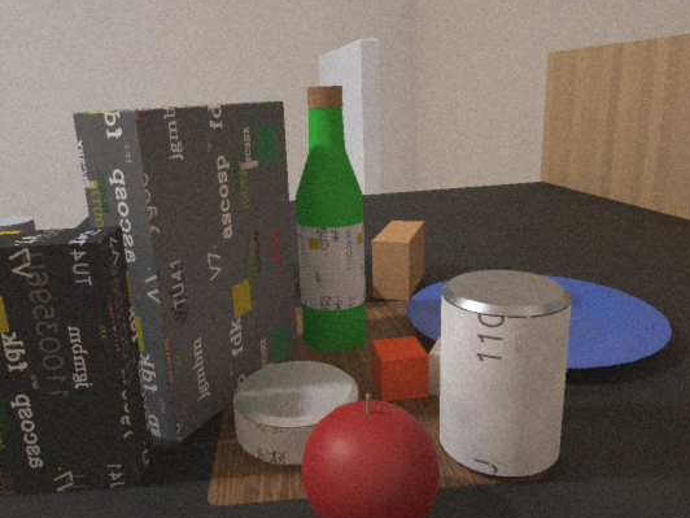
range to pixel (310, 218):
49 cm
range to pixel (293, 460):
35 cm
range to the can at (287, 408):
36 cm
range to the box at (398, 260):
62 cm
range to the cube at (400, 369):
42 cm
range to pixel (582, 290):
62 cm
